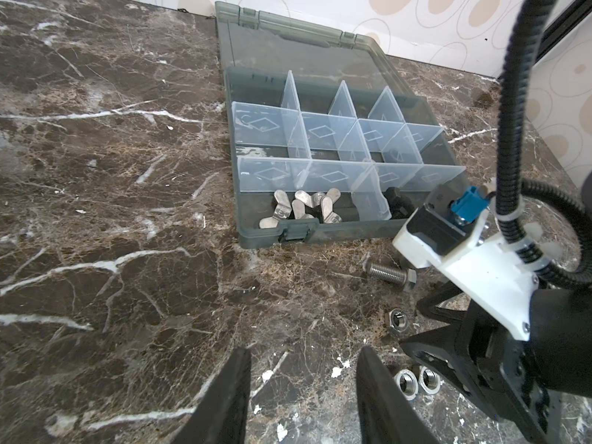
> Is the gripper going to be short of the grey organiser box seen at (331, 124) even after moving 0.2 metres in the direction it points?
Yes.
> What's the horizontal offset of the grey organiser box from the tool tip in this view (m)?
0.035 metres right.
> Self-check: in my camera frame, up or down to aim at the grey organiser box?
Up.
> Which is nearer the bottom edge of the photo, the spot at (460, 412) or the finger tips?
The spot at (460, 412).
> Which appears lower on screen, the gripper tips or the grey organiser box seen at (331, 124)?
The gripper tips.
